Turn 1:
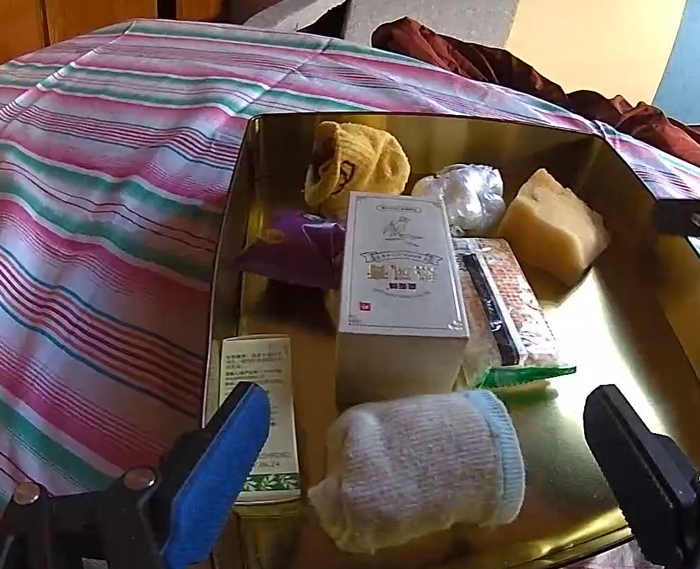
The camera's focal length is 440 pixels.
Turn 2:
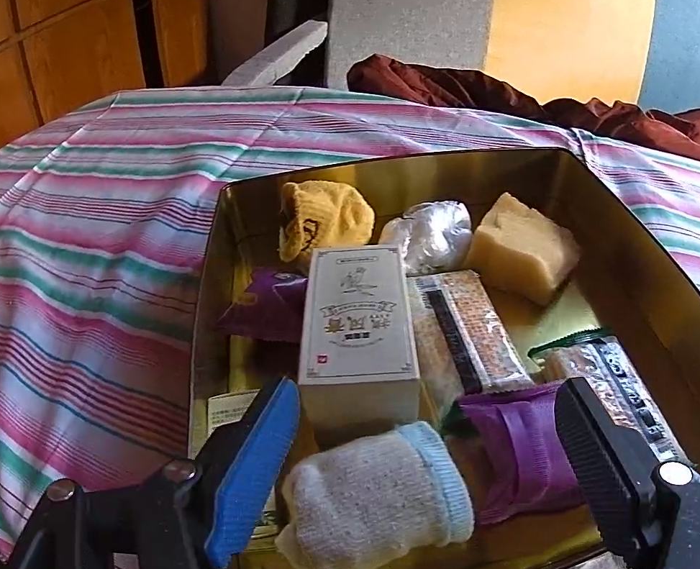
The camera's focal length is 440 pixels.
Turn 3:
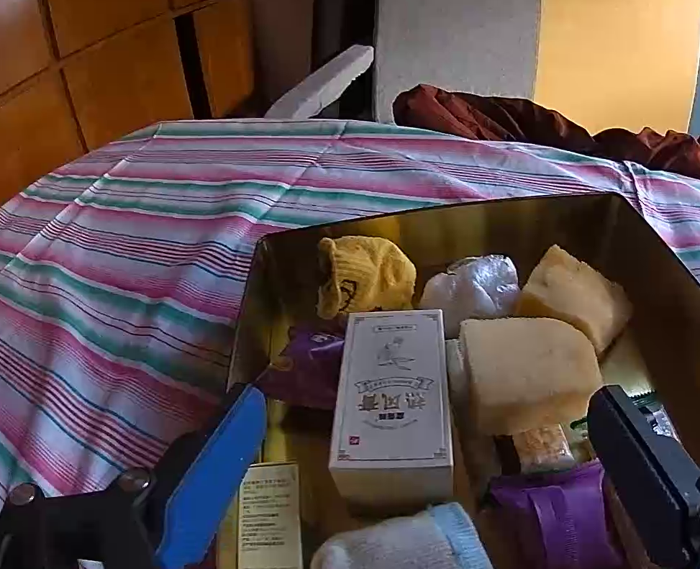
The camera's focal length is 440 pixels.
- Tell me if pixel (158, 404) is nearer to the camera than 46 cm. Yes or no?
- yes
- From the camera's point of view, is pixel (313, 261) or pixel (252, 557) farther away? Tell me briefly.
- Pixel (313, 261) is deeper.
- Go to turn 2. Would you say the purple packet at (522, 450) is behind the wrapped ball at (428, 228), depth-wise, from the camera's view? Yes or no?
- no
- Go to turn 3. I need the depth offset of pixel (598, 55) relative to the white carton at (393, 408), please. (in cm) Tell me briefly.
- Looks like 55.5 cm.
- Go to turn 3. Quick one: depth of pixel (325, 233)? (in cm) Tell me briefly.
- The camera is 31.0 cm from pixel (325, 233).
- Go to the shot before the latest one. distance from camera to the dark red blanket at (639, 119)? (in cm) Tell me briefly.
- Roughly 43.9 cm.
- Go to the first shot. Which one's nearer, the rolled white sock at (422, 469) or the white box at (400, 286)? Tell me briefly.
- Pretty sure it's the rolled white sock.
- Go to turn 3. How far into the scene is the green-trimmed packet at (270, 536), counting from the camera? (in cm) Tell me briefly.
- Looks like 17.2 cm.
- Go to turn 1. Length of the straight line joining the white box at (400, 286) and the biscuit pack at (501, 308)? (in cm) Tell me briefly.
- Close to 6.7 cm.
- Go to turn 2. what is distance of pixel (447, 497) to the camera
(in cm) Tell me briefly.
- Roughly 15.7 cm from the viewpoint.
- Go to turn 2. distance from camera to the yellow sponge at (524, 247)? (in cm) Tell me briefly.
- Roughly 26.6 cm from the viewpoint.
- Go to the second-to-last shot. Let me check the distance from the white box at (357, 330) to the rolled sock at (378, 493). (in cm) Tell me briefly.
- It's about 7.6 cm.
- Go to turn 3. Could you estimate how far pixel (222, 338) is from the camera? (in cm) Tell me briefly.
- The camera is 31.5 cm from pixel (222, 338).
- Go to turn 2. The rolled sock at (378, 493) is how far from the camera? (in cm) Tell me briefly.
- Close to 15.5 cm.
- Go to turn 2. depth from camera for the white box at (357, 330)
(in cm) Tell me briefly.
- Estimated at 20.3 cm.
